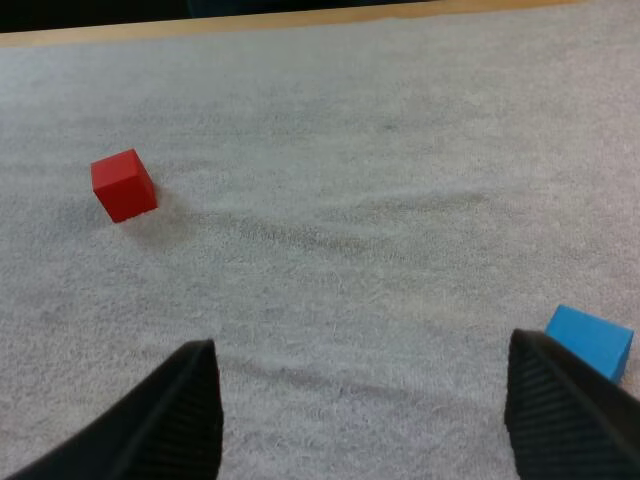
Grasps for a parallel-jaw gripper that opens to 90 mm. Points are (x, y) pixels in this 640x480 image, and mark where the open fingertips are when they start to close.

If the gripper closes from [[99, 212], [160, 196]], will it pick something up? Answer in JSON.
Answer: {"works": true}

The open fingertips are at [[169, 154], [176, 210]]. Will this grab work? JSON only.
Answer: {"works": false, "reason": "misses"}

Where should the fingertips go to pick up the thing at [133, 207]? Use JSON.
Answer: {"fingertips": [[95, 207], [164, 183]]}

